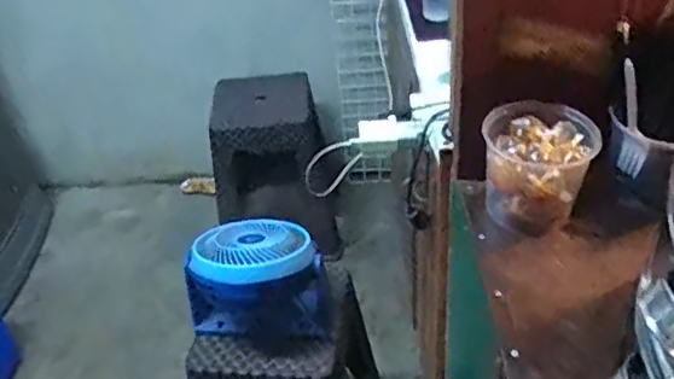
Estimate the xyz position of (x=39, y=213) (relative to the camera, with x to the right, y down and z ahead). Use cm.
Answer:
(-107.4, 8.5, 248.3)

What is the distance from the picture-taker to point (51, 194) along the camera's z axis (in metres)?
2.481

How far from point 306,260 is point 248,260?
9.7cm

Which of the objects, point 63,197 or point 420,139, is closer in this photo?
point 420,139

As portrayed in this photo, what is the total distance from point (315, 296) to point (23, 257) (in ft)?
4.631

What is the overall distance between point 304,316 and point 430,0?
638 mm

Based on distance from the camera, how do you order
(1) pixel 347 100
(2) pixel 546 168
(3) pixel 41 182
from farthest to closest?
(3) pixel 41 182, (1) pixel 347 100, (2) pixel 546 168

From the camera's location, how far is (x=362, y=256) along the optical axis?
2119 millimetres

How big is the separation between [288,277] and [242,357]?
202 mm

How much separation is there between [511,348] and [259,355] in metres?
0.705

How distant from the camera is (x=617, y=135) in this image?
2.480 ft

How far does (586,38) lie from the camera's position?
2.364 feet

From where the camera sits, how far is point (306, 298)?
47.26 inches

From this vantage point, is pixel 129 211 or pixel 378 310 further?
pixel 129 211

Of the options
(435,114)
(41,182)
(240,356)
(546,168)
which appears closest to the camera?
(546,168)

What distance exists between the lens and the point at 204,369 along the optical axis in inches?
48.50

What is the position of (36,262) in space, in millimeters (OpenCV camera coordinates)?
(-990, 241, 2270)

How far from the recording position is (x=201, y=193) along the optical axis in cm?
242.4

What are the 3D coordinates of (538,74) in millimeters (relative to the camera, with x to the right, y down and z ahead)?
(217, -124, 742)

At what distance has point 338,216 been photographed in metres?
2.114

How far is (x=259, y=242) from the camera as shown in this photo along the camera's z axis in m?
1.165

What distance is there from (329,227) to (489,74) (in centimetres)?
140.5

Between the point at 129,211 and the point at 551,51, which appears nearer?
the point at 551,51
